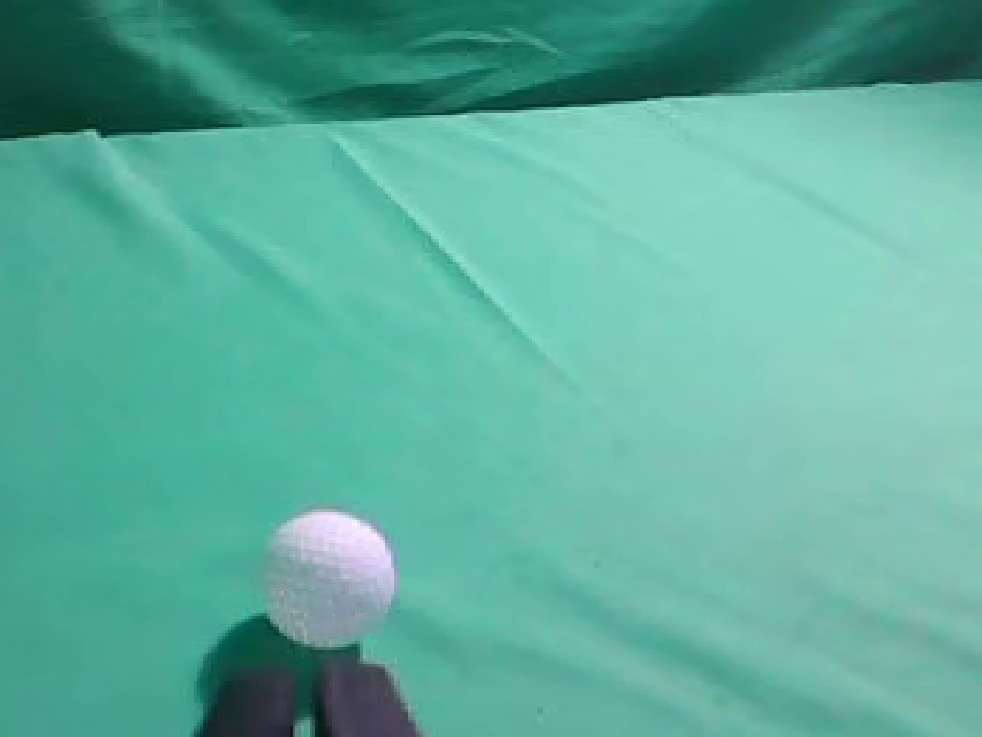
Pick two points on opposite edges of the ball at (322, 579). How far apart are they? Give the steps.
Physical span ≈ 3.8 cm
Edges: (265, 579), (395, 579)
Span in pixels = 395 - 265 = 130 px
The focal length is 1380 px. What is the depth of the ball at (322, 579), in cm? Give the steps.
Depth = focal length * physical span / span in pixels = 1380 * 3.8 / 130 = 40.3 cm
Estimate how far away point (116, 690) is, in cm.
39.2
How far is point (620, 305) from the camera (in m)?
0.619
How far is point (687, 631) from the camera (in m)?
0.430
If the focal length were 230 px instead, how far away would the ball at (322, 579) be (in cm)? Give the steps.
Depth = focal length * physical span / span in pixels = 230 * 3.8 / 130 = 6.7 cm
